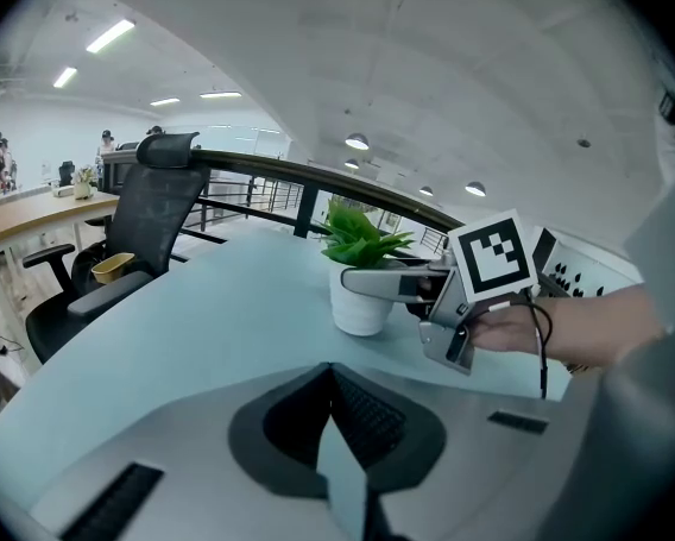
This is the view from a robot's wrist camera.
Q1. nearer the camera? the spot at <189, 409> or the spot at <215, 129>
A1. the spot at <189, 409>

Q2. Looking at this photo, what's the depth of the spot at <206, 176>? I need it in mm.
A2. 535 millimeters

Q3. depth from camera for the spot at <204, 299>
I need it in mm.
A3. 219 millimeters

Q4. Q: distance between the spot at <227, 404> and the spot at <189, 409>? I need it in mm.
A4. 34 millimeters

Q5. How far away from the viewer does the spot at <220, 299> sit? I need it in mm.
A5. 232 millimeters

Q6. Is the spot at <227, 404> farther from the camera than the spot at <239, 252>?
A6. nope

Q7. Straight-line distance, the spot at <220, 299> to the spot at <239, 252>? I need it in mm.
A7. 186 millimeters

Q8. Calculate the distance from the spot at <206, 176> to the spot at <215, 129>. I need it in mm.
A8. 5887 millimeters

